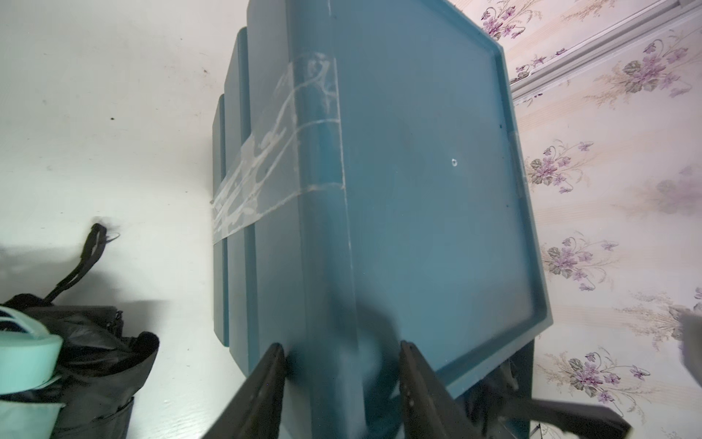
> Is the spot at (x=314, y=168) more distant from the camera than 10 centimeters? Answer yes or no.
No
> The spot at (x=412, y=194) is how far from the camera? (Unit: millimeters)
It's 126 millimeters away.
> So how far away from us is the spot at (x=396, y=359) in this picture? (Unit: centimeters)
I'd say 10.8 centimeters.
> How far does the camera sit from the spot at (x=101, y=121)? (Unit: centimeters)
Close to 23.0 centimeters.
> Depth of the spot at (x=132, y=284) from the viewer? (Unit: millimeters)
Approximately 225 millimeters.
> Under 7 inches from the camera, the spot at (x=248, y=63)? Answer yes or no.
Yes
